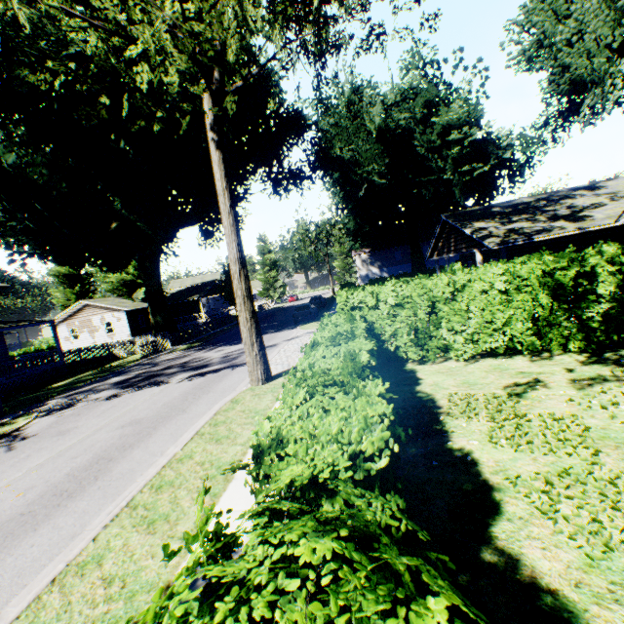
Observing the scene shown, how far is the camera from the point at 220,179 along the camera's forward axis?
11.5 metres

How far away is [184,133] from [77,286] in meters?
35.9

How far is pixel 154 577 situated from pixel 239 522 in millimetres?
1229

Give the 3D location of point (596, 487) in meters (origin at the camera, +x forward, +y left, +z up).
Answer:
(4.33, -3.94, -2.44)

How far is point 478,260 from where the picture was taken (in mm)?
15203

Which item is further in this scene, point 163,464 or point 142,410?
point 142,410

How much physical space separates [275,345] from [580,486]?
1661cm

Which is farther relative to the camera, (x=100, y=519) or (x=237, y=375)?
(x=237, y=375)

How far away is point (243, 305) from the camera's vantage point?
37.9 feet

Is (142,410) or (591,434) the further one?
(142,410)

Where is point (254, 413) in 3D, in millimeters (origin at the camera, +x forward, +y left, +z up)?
(9102, 1664, -2972)

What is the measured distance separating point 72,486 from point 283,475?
759 cm

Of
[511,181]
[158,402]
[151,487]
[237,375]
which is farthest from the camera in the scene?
[511,181]

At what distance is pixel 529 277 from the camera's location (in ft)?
29.8

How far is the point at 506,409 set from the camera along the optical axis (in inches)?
268

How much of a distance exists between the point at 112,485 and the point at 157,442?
71.9 inches

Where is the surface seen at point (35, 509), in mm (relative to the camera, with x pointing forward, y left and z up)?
(6508, 5766, -4118)

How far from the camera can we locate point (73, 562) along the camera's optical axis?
4.70m

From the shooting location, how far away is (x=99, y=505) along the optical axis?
623 centimetres

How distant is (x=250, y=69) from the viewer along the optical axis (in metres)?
12.5

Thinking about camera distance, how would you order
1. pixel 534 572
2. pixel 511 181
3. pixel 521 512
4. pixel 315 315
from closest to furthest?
pixel 534 572, pixel 521 512, pixel 315 315, pixel 511 181

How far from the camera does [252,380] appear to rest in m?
11.8

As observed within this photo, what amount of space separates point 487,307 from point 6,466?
15.0 metres
